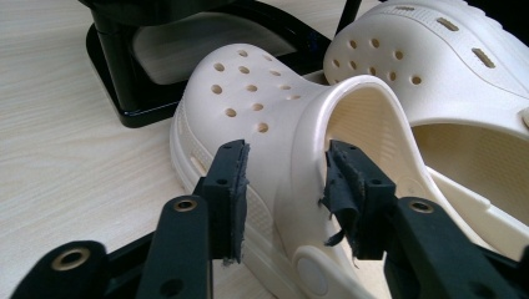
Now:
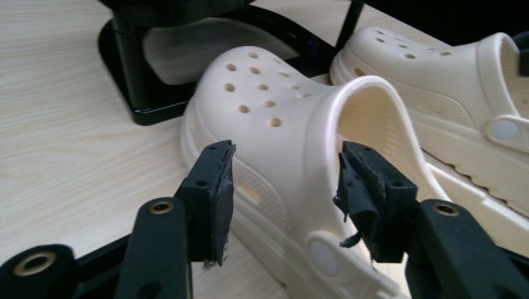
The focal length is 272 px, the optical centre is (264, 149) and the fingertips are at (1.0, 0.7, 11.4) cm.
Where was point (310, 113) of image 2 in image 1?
[299, 116]
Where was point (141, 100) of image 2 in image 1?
[129, 101]
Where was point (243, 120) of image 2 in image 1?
[230, 124]
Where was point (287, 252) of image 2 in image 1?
[275, 264]
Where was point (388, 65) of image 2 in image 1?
[385, 62]
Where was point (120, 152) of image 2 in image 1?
[108, 157]
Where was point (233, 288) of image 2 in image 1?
out of view
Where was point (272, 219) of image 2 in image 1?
[261, 231]
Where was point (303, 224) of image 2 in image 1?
[291, 237]
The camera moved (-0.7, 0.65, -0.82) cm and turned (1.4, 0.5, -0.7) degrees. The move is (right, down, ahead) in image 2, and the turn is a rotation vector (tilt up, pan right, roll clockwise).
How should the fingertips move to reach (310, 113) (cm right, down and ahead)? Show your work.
In image 1: (299, 116)
Lens distortion: small
Corrected for the turn = (299, 116) rotated by (-1.4, -0.5, 0.7) degrees = (297, 123)
Parallax in x = 297 − 310 = -13 px
Pixels from centre = 297 − 264 = 33 px
Depth = (focal length × move right − pixels from centre × move ahead) ÷ parallax = (272 × (-0.7) − 33 × (-0.82)) ÷ (-13) = (-190.4 − (-27.06)) ÷ (-13) = -163.34 ÷ (-13) = 12.6 cm
Right of the camera = (x − centre x) × depth ÷ focal length = (310 − 264) × 12.6 ÷ 272 = 2.1 cm
Down from the camera = (y − centre y) × depth ÷ focal length = (113 − 149) × 12.6 ÷ 272 = -1.7 cm
From the fingertips = (right, down, depth) − fingertips = (2.1, -1.7, 12.6) − (1.0, 0.7, 11.4) = (1.1, -2.4, 1.2) cm
Between the fingers? no
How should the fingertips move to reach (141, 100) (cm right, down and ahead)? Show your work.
In image 1: (129, 101)
Lens distortion: small
Corrected for the turn = (129, 101) rotated by (-1.4, -0.5, 0.7) degrees = (127, 106)
Parallax in x = 127 − 141 = -14 px
Pixels from centre = 127 − 264 = -137 px
Depth = (focal length × move right − pixels from centre × move ahead) ÷ parallax = (272 × (-0.7) − (-137) × (-0.82)) ÷ (-14) = (-190.4 − 112.34) ÷ (-14) = -302.74 ÷ (-14) = 21.6 cm
Right of the camera = (x − centre x) × depth ÷ focal length = (141 − 264) × 21.6 ÷ 272 = -9.8 cm
Down from the camera = (y − centre y) × depth ÷ focal length = (100 − 149) × 21.6 ÷ 272 = -3.9 cm
From the fingertips = (right, down, depth) − fingertips = (-9.8, -3.9, 21.6) − (1.0, 0.7, 11.4) = (-10.8, -4.6, 10.2) cm
Between the fingers? no
